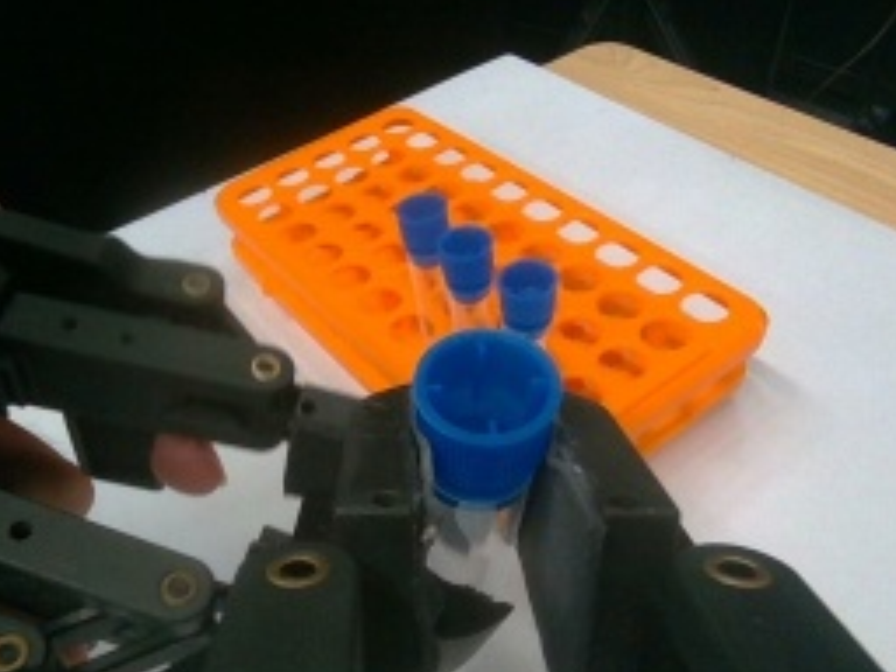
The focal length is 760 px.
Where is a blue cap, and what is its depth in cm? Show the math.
Position in the image: (488, 386)
Endpoints: (459, 501), (501, 334)
Size in the image = sqrt((501 - 459)^2 + (501 - 334)^2) = 172 px
True size ≈ 2.0 cm
Distance = focal length * true size / size in the image = 760 * 2.0 / 172 = 8.8 cm
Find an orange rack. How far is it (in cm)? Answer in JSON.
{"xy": [652, 337], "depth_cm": 28.8}
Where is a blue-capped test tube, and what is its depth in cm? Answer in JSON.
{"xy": [421, 211], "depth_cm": 23.2}
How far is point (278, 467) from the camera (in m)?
0.323
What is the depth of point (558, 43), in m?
1.437
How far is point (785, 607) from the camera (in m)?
0.065
